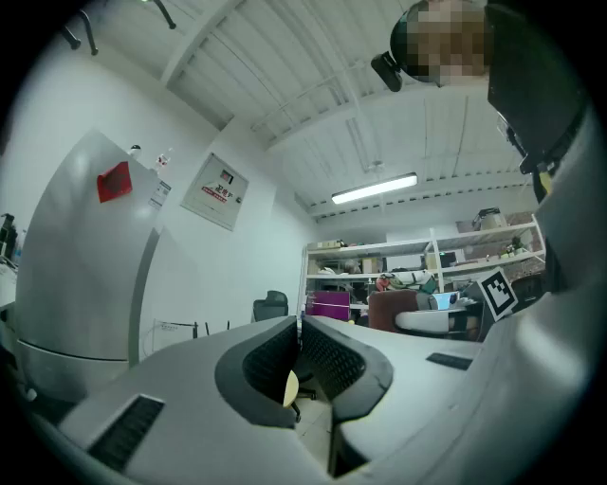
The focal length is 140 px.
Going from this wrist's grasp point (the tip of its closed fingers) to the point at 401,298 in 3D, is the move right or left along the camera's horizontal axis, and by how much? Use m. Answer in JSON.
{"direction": "right", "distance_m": 0.134}

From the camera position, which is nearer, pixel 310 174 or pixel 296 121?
pixel 296 121

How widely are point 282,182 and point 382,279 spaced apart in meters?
2.082

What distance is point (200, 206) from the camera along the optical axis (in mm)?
929

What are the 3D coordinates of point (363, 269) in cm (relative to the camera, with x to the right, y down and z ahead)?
(98.1, 42.5, 217.5)

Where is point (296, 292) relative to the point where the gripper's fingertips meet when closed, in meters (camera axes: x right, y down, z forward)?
(-0.108, 0.737, 2.113)

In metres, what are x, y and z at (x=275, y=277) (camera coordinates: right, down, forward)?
(-0.359, 0.452, 1.851)

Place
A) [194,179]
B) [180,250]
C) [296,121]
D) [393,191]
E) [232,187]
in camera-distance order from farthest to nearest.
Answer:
[393,191] > [296,121] > [232,187] > [194,179] > [180,250]

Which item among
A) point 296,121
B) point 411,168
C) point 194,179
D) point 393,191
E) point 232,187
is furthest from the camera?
point 393,191

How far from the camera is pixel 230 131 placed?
1.159 metres

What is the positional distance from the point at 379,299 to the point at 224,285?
1159 mm

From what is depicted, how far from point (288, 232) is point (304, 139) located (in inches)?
52.53

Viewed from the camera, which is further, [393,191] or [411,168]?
[393,191]

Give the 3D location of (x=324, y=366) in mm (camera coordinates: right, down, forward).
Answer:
(14, 76, 72)

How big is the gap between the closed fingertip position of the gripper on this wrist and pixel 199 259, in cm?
109.1

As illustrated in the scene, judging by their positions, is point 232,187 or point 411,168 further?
point 411,168

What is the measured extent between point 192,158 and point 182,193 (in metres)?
0.511

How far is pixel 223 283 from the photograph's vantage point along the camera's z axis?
103.6cm

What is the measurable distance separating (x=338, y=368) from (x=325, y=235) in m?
3.166

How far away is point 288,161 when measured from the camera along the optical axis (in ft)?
6.246

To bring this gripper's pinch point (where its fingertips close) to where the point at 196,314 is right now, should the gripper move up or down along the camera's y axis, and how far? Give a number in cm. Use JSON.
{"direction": "down", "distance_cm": 45.0}

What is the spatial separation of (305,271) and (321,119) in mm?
2096

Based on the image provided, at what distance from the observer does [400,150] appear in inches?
57.93

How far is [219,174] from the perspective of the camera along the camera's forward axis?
107.1cm

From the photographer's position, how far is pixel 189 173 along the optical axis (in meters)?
0.852

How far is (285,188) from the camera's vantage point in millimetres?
2243

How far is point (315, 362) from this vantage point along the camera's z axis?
0.260 ft
